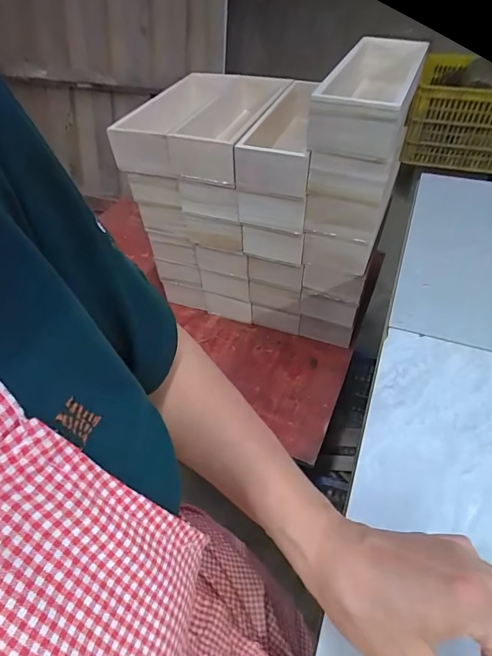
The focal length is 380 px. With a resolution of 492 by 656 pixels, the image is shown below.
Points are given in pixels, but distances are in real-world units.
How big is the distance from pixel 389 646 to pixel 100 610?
0.526 feet

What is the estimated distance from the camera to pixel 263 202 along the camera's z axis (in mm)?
554

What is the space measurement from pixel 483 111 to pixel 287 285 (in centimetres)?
139.8

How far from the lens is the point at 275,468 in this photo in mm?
262

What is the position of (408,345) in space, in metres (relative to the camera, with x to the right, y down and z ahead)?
(0.192, 0.021, 0.447)

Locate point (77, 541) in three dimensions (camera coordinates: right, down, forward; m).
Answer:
(-0.057, 0.073, 0.129)

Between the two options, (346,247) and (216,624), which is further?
(346,247)

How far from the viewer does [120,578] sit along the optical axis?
0.137m

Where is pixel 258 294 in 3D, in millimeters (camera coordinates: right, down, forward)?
(25, -64, 728)

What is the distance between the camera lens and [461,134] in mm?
1545

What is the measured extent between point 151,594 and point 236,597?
8.09 inches

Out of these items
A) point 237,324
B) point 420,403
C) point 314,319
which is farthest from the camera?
point 237,324

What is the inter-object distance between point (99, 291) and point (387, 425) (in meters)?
0.306

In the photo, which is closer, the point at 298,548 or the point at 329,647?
the point at 298,548

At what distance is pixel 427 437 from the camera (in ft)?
1.207

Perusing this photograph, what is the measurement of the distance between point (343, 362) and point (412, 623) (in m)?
0.528

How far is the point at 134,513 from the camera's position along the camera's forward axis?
0.149 meters

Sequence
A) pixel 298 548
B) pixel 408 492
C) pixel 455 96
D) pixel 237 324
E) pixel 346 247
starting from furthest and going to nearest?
1. pixel 455 96
2. pixel 237 324
3. pixel 346 247
4. pixel 408 492
5. pixel 298 548

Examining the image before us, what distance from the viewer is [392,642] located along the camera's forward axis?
7.83 inches

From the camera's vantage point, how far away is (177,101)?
716mm

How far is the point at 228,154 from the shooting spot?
0.513 meters

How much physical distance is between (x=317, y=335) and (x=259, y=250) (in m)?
0.219

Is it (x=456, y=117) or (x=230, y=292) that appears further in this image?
(x=456, y=117)
